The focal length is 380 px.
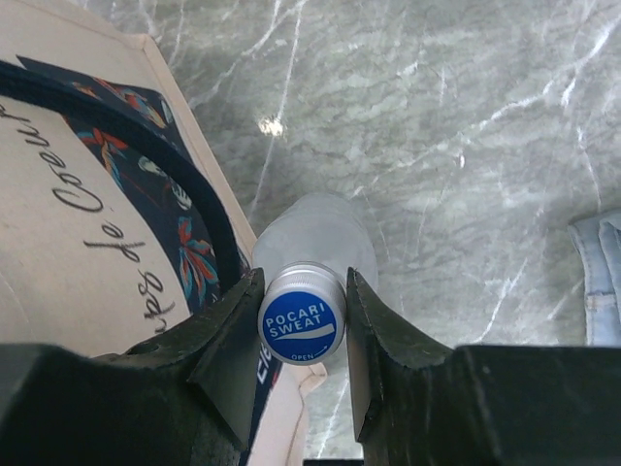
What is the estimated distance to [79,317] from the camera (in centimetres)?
11.8

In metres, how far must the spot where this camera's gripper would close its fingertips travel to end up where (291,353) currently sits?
0.031

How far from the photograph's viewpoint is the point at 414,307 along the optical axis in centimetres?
33.7

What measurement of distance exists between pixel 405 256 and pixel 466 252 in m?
0.051

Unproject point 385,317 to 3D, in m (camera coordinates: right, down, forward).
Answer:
(0.017, 0.022, 0.095)

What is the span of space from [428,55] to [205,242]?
22.4 cm

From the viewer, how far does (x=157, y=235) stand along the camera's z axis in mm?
177

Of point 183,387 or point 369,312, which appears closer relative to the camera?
point 183,387

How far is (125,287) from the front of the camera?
0.141m

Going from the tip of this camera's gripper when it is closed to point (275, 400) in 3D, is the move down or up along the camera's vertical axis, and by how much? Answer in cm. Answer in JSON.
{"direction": "down", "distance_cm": 9.8}

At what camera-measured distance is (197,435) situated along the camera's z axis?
0.229ft

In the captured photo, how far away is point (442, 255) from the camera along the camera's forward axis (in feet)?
1.069

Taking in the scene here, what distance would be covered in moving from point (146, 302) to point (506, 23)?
31.4 cm

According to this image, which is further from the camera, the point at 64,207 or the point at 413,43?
the point at 413,43

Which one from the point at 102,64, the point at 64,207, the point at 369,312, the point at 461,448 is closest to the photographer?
the point at 461,448

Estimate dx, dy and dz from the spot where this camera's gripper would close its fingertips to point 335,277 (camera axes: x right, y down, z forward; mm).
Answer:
(12, -2, -11)

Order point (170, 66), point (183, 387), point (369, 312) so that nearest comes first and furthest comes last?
point (183, 387)
point (369, 312)
point (170, 66)

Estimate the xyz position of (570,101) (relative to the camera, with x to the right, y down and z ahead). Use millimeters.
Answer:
(196, -101, 293)

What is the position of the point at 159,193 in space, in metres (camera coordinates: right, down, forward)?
(-0.083, -0.019, 0.199)

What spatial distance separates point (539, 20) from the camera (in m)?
0.285

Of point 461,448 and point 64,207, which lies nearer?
point 461,448

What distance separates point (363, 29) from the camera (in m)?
0.299

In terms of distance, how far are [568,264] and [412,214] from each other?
136mm

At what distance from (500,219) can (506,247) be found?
0.024 meters

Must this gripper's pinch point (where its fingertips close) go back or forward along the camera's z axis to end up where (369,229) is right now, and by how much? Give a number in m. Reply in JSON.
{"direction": "forward", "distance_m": 0.179}

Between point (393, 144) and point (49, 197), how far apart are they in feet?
0.808

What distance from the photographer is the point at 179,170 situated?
0.202m
